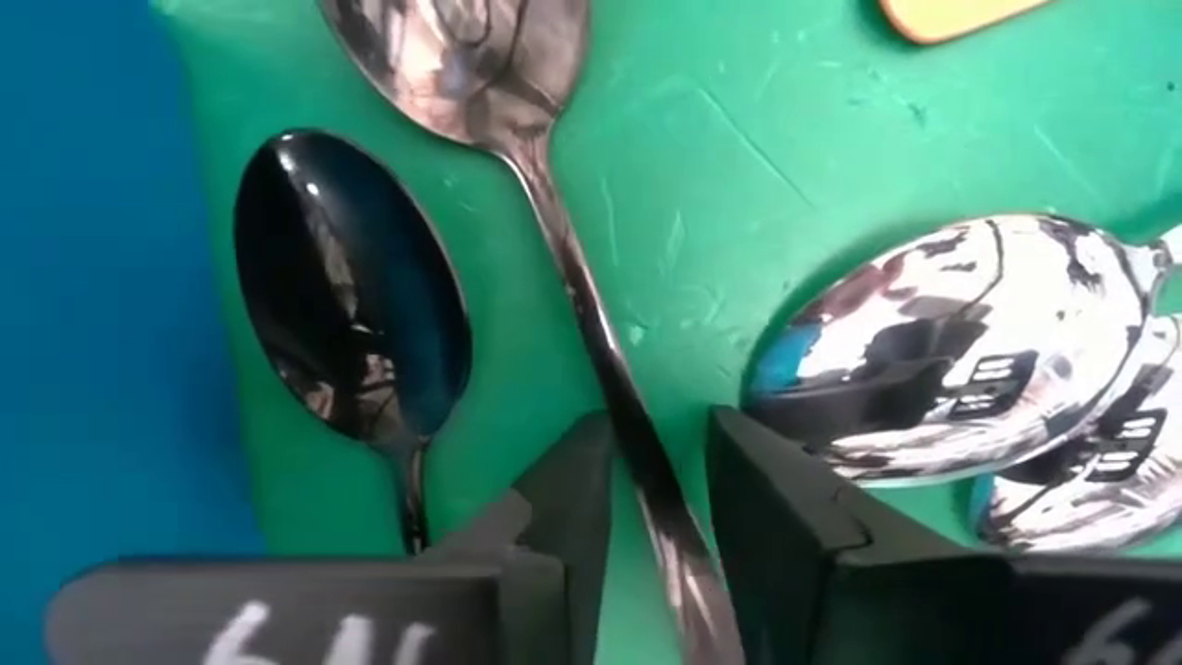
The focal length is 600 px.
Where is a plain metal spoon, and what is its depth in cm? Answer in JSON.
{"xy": [346, 278], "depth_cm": 9.3}
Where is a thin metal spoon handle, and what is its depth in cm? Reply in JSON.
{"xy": [699, 599], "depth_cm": 10.8}
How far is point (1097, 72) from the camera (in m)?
0.10
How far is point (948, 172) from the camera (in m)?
0.10
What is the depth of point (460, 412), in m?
0.10
